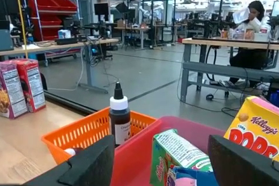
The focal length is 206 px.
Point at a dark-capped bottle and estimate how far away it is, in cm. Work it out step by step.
Location: (119, 120)
Endpoints: (109, 115), (129, 113)
Apparent size = √((129 - 109)² + (115 - 113)²) = 20 px
Physical size ≈ 3.1 cm
Distance from the camera = focal length · physical size / apparent size = 206 · 3.1 / 20 = 31.9 cm
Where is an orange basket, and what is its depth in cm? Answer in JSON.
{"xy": [86, 135], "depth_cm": 34.7}
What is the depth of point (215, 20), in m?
2.771
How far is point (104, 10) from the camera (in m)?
4.892
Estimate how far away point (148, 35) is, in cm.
624.4
